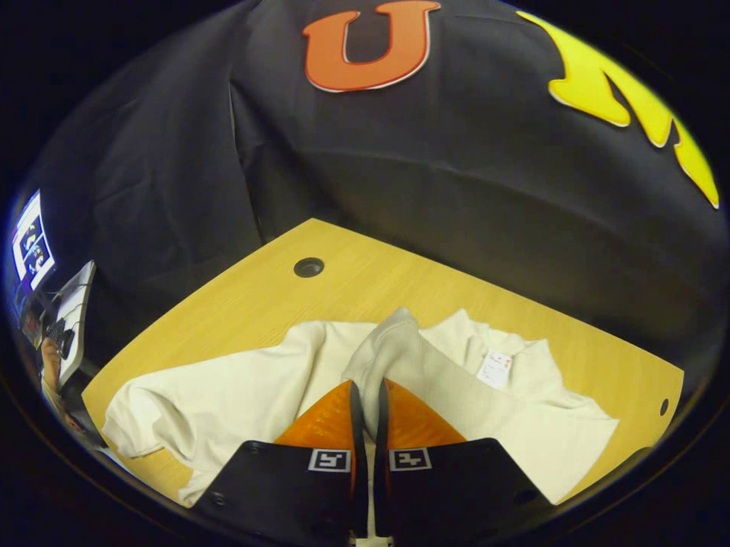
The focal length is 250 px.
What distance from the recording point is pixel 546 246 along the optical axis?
29.0 centimetres

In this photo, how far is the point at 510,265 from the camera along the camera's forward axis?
1.148 feet

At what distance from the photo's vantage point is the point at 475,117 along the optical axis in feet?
0.815

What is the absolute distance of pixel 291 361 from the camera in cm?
25.7

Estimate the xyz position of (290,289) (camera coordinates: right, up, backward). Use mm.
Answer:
(-125, -29, -394)

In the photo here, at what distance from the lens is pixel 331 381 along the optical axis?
250 millimetres

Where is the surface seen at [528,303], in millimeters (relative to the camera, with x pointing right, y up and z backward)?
(268, -54, -334)

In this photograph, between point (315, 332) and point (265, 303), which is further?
point (265, 303)

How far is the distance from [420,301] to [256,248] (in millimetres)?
608

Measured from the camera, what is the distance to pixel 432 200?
0.381 meters

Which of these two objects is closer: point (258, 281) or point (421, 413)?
point (421, 413)

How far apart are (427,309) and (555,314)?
22.6 centimetres

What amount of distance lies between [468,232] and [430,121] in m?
0.213

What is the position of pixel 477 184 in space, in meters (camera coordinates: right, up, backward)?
(0.167, 0.151, -0.314)

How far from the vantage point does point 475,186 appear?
0.319 metres

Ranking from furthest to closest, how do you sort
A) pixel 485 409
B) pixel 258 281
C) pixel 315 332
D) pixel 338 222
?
1. pixel 338 222
2. pixel 258 281
3. pixel 315 332
4. pixel 485 409

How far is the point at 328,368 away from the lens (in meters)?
0.266

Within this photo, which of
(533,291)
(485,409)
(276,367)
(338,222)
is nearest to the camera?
(485,409)

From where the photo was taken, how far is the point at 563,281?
29.4cm

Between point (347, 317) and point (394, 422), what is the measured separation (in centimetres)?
25.4

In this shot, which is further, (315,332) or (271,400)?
(315,332)

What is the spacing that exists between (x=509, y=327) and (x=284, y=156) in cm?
63.0

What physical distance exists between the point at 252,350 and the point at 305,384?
10.1 centimetres
